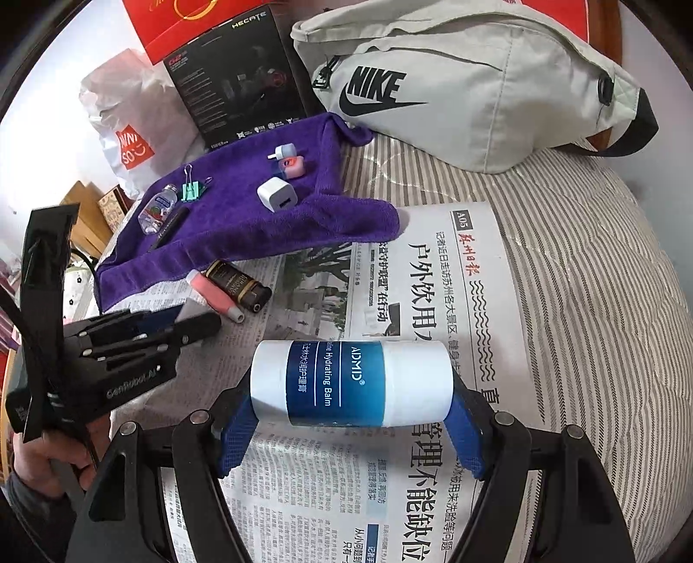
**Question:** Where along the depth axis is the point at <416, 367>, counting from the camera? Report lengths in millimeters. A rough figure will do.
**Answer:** about 91 millimeters

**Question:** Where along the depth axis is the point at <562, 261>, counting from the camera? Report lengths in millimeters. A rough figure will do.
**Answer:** about 164 millimeters

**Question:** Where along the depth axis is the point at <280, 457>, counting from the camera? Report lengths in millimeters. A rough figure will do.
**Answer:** about 124 millimeters

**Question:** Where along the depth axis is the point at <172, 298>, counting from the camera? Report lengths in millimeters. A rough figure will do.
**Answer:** about 229 millimeters

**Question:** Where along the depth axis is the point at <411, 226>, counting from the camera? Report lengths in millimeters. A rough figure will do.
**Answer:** about 200 millimeters

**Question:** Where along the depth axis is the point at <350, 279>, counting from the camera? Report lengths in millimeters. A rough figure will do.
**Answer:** about 192 millimeters

